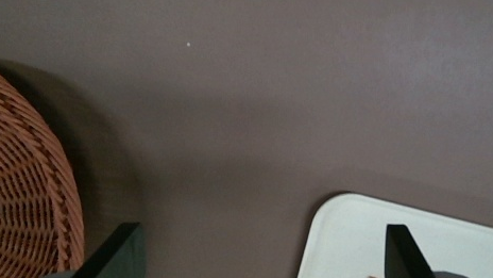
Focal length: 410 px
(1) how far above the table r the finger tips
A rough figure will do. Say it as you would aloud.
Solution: One hundred eighty-five millimetres.
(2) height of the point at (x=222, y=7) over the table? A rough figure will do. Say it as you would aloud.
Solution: Zero millimetres.
